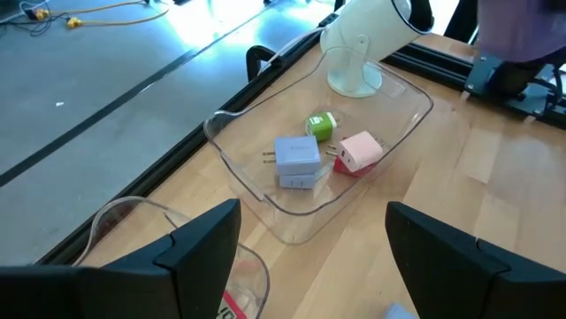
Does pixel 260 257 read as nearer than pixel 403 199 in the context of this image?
Yes

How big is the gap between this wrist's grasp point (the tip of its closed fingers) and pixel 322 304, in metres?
0.243

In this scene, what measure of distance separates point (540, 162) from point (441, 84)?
0.206 meters

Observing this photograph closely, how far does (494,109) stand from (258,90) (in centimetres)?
42.2

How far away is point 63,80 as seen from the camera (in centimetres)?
186.2

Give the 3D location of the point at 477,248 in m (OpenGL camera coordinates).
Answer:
(0.046, -0.021, -0.068)

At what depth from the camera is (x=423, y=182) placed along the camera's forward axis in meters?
0.410

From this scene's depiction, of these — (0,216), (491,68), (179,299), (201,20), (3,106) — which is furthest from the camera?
(201,20)

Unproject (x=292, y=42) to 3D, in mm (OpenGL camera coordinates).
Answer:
(13, 231, -554)

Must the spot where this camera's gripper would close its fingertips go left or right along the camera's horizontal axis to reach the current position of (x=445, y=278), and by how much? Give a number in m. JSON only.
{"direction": "right", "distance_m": 0.030}

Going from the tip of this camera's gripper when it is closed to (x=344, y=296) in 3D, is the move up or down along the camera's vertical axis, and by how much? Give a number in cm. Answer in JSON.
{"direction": "down", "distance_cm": 12.9}

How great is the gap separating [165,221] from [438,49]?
0.617 meters

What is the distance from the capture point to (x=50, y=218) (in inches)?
50.58

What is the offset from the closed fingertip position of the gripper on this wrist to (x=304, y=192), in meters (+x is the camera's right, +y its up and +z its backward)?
(0.016, -0.022, -0.284)

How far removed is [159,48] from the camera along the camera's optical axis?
210.2 centimetres

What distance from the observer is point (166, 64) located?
199.3 cm

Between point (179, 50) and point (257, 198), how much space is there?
2055mm

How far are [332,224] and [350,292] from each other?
83 millimetres

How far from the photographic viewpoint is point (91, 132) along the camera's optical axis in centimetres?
159.8

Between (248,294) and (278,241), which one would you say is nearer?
(248,294)

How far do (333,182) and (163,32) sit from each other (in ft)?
7.706

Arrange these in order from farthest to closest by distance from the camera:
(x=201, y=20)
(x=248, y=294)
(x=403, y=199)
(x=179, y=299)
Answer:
(x=201, y=20)
(x=403, y=199)
(x=248, y=294)
(x=179, y=299)

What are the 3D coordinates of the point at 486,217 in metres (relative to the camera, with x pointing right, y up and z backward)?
(0.269, -0.073, -0.379)

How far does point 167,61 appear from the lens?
2.007 metres

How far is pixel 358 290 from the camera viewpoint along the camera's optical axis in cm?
32.0

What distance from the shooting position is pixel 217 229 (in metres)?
0.083

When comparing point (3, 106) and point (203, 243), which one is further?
point (3, 106)
